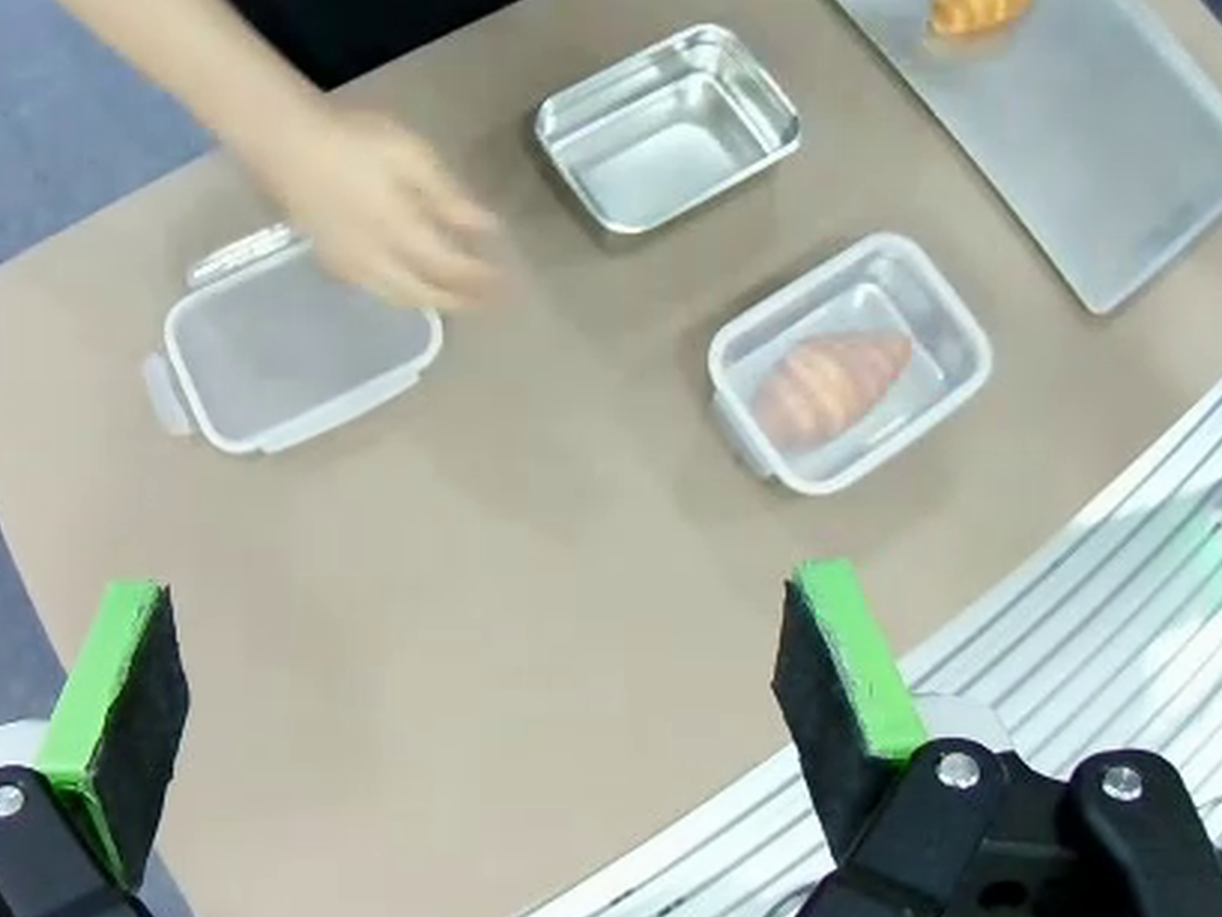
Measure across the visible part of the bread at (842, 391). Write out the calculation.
Actual span ≈ 6.9 cm
Edges: (802, 344), (864, 417)
Span in the image = √((864 − 802)² + (417 − 344)²) = 96 px
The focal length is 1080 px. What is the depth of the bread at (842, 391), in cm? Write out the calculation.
Distance from the camera = focal length × actual span ÷ span in the image = 1080 × 6.9 ÷ 96 = 77.6 cm
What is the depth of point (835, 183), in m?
0.830
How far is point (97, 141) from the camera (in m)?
1.857
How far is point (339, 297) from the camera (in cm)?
78.5
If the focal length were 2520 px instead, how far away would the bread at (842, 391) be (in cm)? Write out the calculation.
Distance from the camera = focal length × actual span ÷ span in the image = 2520 × 6.9 ÷ 96 = 181.1 cm
